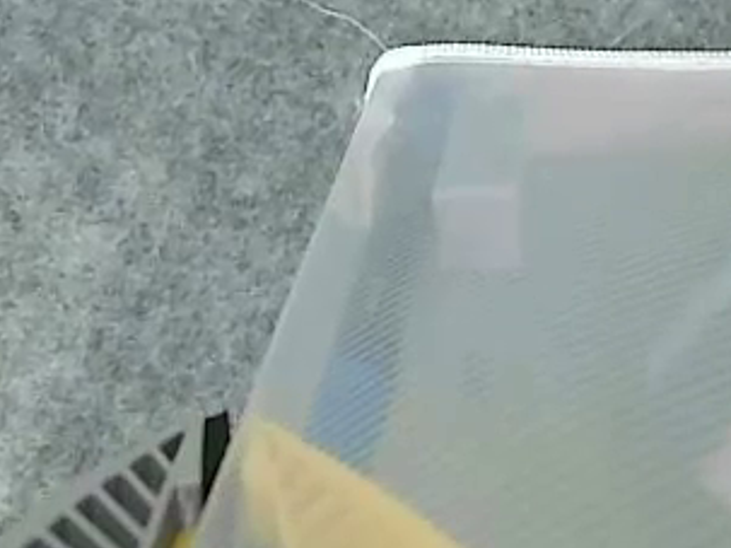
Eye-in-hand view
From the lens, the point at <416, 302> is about 19.3 cm away.
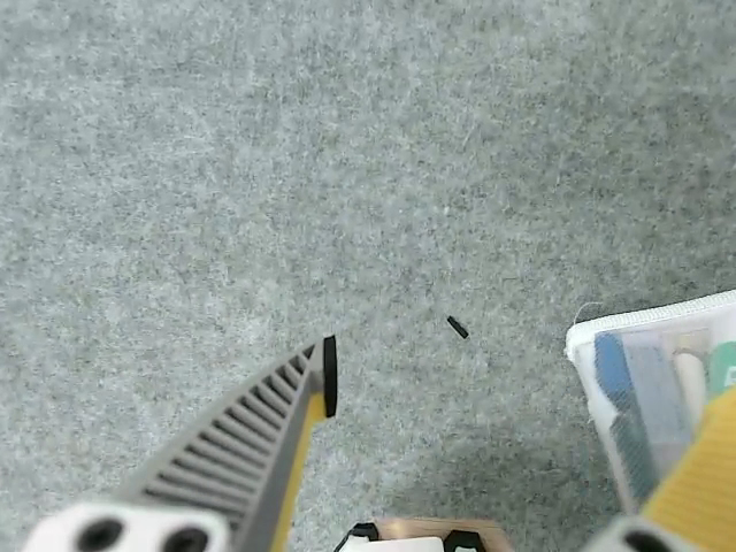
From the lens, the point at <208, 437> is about 9.4 cm away.
